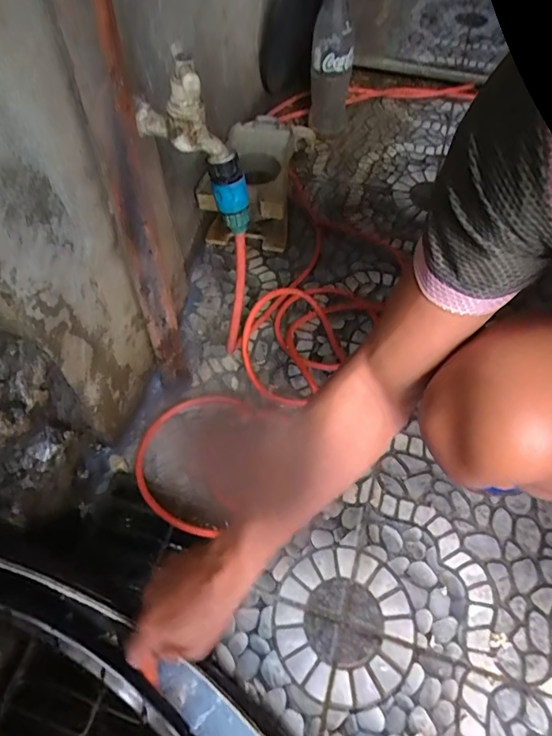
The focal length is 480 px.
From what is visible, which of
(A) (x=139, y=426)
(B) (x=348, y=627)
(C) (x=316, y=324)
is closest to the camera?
(B) (x=348, y=627)

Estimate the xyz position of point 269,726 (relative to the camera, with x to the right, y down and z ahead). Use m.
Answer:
(-0.007, 0.386, 0.530)

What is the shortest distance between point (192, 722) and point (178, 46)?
0.850 metres

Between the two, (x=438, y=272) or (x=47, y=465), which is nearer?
(x=438, y=272)

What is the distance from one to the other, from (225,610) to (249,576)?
41 millimetres

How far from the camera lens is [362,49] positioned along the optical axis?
4.072ft

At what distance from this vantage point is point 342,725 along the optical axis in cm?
53.3

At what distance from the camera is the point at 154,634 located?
454 mm

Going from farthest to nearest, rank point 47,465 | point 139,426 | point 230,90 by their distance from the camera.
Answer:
point 230,90 > point 139,426 > point 47,465

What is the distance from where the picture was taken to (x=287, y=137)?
36.38 inches

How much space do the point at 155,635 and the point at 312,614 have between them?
213 mm

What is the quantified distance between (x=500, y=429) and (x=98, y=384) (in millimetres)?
462

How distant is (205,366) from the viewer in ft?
2.546

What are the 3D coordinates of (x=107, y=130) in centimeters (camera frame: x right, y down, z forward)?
(-14.3, -20.2, 39.8)

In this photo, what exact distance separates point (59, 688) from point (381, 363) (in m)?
0.524

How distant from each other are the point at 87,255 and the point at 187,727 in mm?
507

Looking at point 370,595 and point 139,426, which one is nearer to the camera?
point 370,595

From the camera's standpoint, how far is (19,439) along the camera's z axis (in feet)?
1.580

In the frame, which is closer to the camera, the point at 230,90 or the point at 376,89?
the point at 230,90

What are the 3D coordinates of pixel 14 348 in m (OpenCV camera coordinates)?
(-0.260, -0.020, 0.472)

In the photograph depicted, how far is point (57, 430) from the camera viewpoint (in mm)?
512

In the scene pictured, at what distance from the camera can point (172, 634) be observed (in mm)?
453

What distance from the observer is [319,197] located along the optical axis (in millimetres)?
990
